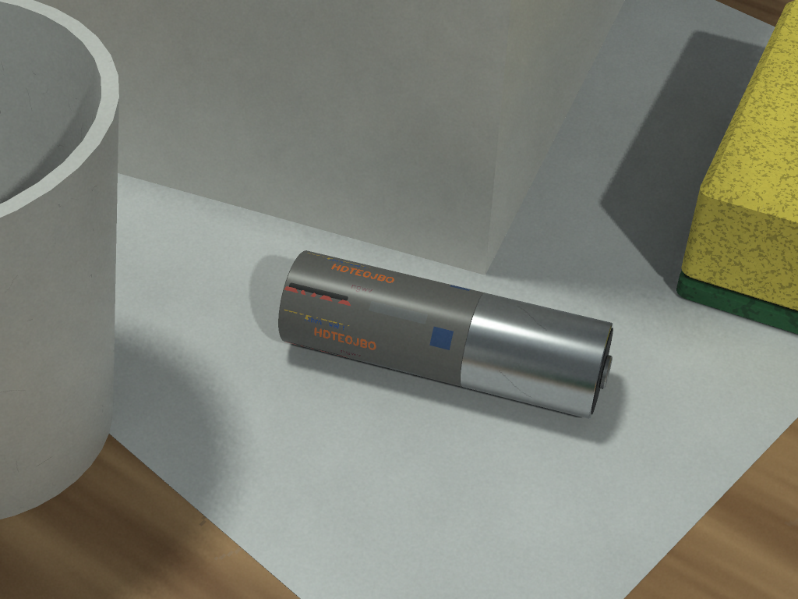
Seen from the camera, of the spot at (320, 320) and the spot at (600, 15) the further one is the spot at (600, 15).
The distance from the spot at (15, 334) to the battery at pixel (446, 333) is 92 millimeters.
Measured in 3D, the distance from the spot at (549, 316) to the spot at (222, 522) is 80 millimeters.
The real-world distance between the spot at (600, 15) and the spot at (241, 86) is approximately 119 millimeters.
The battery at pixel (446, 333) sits 274 millimeters from the camera.
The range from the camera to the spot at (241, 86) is 303 millimeters.
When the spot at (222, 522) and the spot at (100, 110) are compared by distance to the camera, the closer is the spot at (100, 110).
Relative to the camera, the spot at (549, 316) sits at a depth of 274 millimeters.
